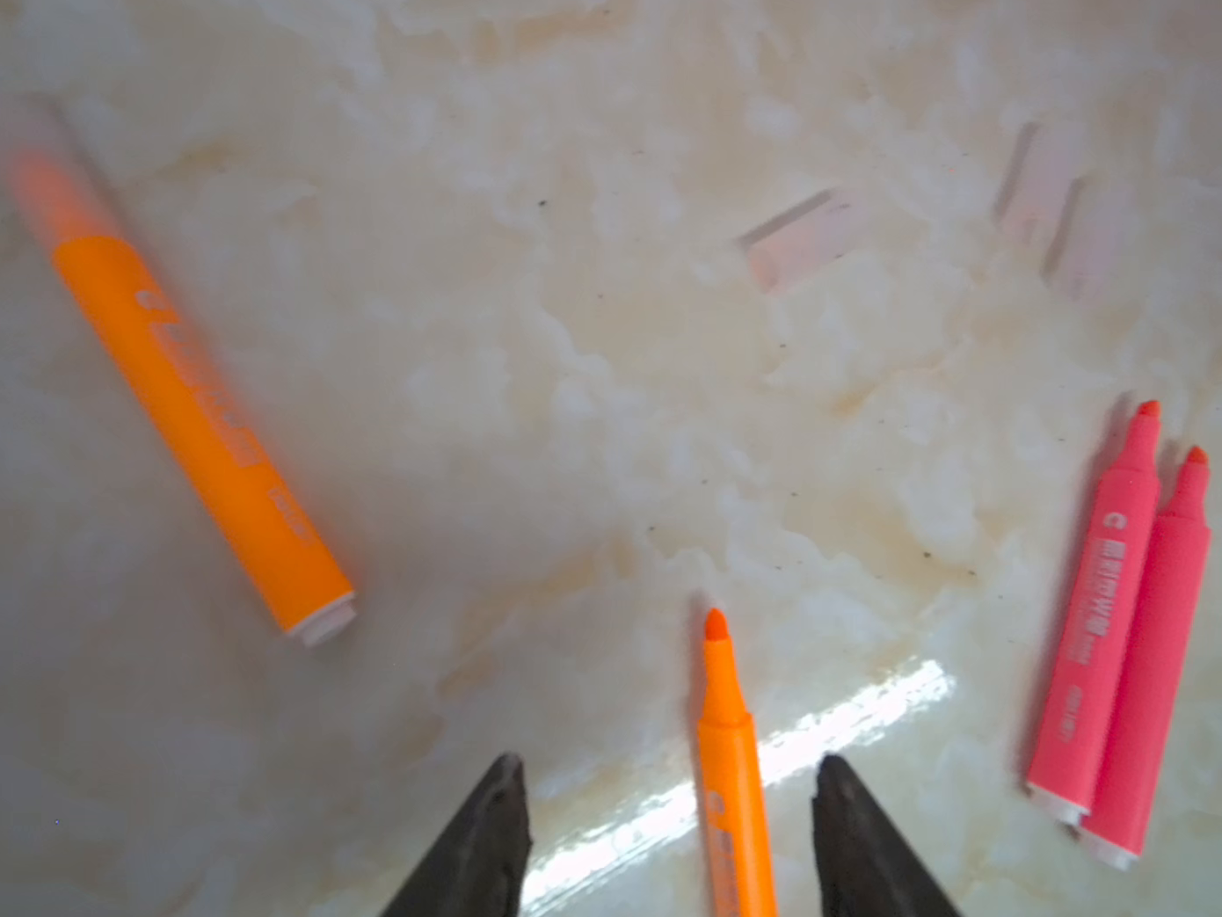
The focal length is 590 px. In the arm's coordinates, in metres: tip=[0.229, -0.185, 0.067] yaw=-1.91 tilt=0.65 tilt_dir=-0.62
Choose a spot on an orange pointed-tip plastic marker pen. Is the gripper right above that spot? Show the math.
Orange pointed-tip plastic marker pen: at (738, 835)
Where the gripper would land: (612, 699)
Offset right in the picture ~ 0.030 m
Offset up in the picture ~ -0.030 m
Picture right, in the arm's axes = (cos(yaw), sin(yaw)) = (cos(-1.91), sin(-1.91)) = (-0.333, -0.943)
Picture up, in the arm's axes = (-sin(yaw), cos(yaw)) = (0.943, -0.333)
Move = offset right * picture right + offset up * picture up = 0.030 * (-0.333, -0.943) + (-0.030) * (0.943, -0.333) = (-0.038, -0.018) m
New position = tip + move = (0.229, -0.185) + (-0.038, -0.018) = (0.191, -0.203) m
Length of the move = sqrt((-0.038)**2 + (-0.018)**2) = 0.042 m
Lined up (within 0.02 m)? 0.042 >= 0.02, so no
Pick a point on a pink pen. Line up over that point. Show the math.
Pink pen: at (1113, 832)
Where the gripper would land: (612, 699)
Offset right in the picture ~ 0.140 m
Offset up in the picture ~ -0.038 m
Picture right, in the arm's axes = (cos(yaw), sin(yaw)) = (cos(-1.91), sin(-1.91)) = (-0.333, -0.943)
Picture up, in the arm's axes = (-sin(yaw), cos(yaw)) = (0.943, -0.333)
Move = offset right * picture right + offset up * picture up = 0.140 * (-0.333, -0.943) + (-0.038) * (0.943, -0.333) = (-0.082, -0.119) m
New position = tip + move = (0.229, -0.185) + (-0.082, -0.119) = (0.147, -0.304) m
Length of the move = sqrt((-0.082)**2 + (-0.119)**2) = 0.145 m
Lined up before moving (within 0.02 m)? 0.145 >= 0.02, so no
